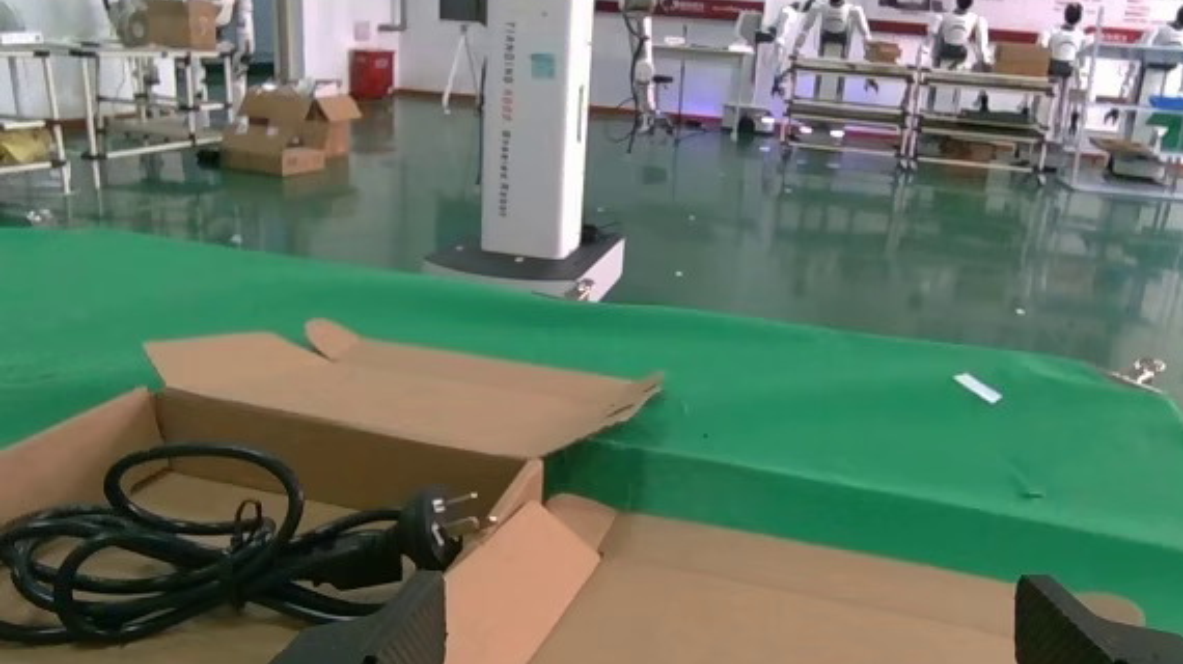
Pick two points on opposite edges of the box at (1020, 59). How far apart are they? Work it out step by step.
Physical span ≈ 37.0 cm
Endpoints: (994, 57), (1050, 62)
Span in the image = √((1050 - 994)² + (62 - 57)²) = 56 px
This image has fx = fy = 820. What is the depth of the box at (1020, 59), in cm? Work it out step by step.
Distance from the camera = focal length · physical span / span in the image = 820 · 37.0 / 56 = 541.8 cm
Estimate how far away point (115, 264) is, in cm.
83.5
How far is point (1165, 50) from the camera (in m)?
5.50
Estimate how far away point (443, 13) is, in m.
6.63
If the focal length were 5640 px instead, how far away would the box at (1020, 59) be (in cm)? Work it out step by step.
Distance from the camera = focal length · physical span / span in the image = 5640 · 37.0 / 56 = 3726.4 cm
